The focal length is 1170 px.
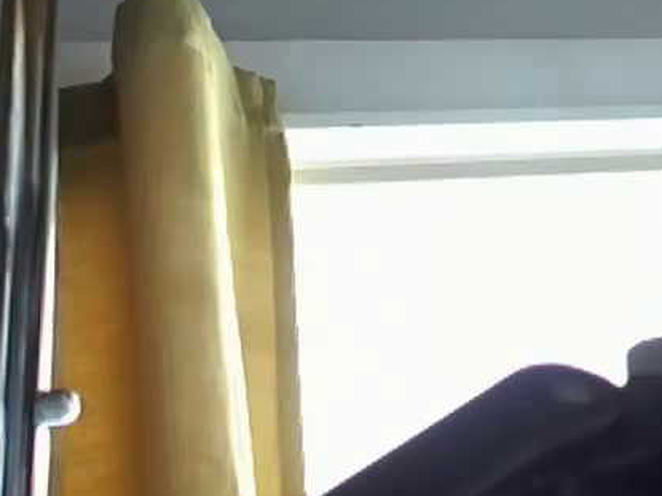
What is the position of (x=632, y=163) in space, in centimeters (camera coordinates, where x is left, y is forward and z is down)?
(-34.1, 129.3, -9.6)

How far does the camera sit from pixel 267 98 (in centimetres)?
115.9

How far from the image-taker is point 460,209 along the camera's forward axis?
1246mm

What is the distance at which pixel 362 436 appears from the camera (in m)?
1.122

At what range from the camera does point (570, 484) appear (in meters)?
0.111

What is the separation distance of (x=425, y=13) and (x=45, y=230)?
1178mm

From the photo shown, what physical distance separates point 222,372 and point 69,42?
1.934ft

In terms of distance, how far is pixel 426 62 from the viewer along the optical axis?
1.324m

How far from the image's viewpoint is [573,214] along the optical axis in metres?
1.251

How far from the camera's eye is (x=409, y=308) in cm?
118.6

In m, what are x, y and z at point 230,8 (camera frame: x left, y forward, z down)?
(0.117, 1.439, -0.289)

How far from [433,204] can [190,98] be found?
314 millimetres

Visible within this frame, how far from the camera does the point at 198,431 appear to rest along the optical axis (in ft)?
2.948

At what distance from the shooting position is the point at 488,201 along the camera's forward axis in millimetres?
1251

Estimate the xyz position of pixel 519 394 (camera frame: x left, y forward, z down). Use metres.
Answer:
(-0.019, 0.119, 0.015)

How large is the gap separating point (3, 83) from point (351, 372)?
826 millimetres
